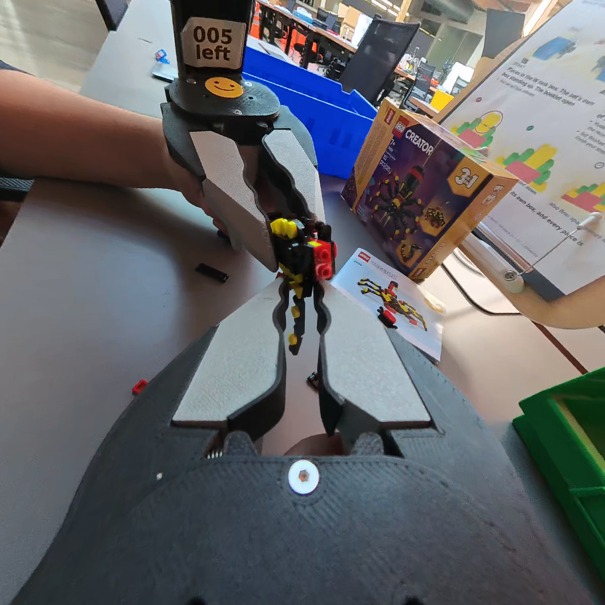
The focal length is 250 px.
1. Judging from the image, how far is the spot at pixel (99, 165) from the orange smiley sticker located at (224, 87)? Roughly is fine. Answer in a sentence.
My estimate is 150 millimetres.
2. Judging from the image, how far is the spot at pixel (22, 466) from the spot at pixel (229, 450)? Roughly is fine. Answer in a sentence.
My estimate is 143 millimetres.
3. Judging from the image, how far is the spot at pixel (265, 319) from the spot at pixel (385, 383)? Roughly is fine. Answer in a sentence.
My estimate is 49 millimetres.
4. Judging from the image, how far is the spot at pixel (566, 62) from the spot at pixel (105, 260)? Roughly is fine. Answer in a sentence.
My estimate is 532 millimetres.
5. i need the depth for the orange smiley sticker located at (224, 87)
Roughly is fine. Answer in a sentence.
I'd say 177 millimetres.
6. closest to cam between the spot at pixel (99, 165) and the spot at pixel (265, 319)? Tell me briefly.
The spot at pixel (265, 319), I think.
7. Which one is more distant from the lens: the spot at pixel (22, 466) or the spot at pixel (105, 260)? Answer in a sentence.
It's the spot at pixel (105, 260).
